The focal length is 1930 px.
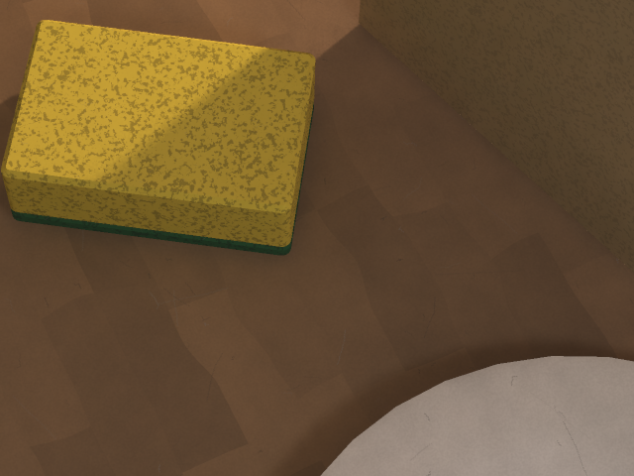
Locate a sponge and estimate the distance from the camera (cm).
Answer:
(160, 137), 69.3 cm

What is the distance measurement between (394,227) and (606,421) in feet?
0.361

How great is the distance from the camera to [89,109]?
698mm

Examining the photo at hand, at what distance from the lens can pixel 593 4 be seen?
2.018 feet

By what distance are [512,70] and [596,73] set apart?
5.0cm

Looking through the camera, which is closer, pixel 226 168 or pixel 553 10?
pixel 553 10

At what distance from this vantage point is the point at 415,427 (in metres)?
0.662

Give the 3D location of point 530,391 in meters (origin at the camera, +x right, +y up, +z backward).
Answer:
(0.074, -0.053, -0.670)

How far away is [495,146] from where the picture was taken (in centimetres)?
73.3

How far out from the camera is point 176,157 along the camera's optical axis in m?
0.689

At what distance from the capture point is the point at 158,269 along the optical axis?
70.9 cm

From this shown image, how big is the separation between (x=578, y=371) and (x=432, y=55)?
5.36 inches

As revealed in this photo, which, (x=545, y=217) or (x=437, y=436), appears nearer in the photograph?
(x=437, y=436)

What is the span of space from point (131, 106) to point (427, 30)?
11.4cm

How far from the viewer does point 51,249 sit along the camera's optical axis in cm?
71.2

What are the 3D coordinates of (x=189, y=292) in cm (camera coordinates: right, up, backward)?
(-4.6, -2.0, -70.4)

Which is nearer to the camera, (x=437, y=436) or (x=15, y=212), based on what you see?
(x=437, y=436)

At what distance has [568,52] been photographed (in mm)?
647
